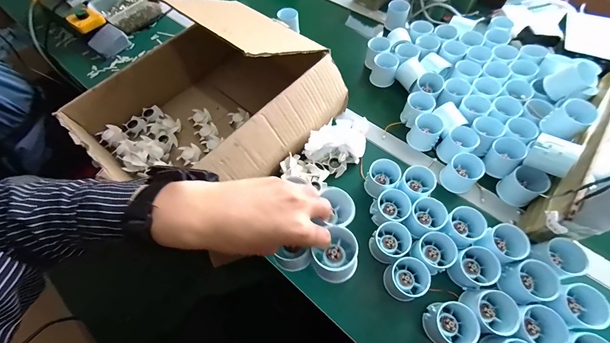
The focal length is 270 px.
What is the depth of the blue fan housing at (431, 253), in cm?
40.3
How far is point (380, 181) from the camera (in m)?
0.45
